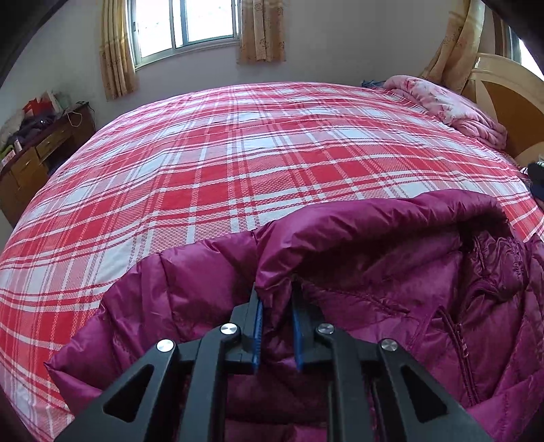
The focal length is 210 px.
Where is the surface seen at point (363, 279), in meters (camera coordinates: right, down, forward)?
(0.055, 0.028, 0.118)

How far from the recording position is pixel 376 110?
0.458 m

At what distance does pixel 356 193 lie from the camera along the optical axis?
0.645 ft

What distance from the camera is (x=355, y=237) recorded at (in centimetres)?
10.6

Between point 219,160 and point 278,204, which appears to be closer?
point 278,204

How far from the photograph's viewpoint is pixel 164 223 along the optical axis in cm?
17.7

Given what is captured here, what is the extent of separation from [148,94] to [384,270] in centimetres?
207.4

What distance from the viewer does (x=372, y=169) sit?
22.7 centimetres

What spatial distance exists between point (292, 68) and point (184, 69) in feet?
2.989

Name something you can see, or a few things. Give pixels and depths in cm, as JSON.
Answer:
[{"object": "red-and-white plaid bedsheet", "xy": [237, 163], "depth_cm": 24.1}]

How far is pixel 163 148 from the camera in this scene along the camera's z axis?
0.986ft

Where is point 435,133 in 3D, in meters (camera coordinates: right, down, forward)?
(0.422, -0.263, 0.381)

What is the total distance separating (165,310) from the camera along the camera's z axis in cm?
9.5

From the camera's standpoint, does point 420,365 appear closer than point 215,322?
Yes

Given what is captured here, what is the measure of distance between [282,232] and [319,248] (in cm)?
2.1

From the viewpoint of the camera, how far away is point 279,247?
101mm

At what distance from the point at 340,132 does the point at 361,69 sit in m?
1.790

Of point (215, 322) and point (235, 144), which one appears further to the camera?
point (235, 144)
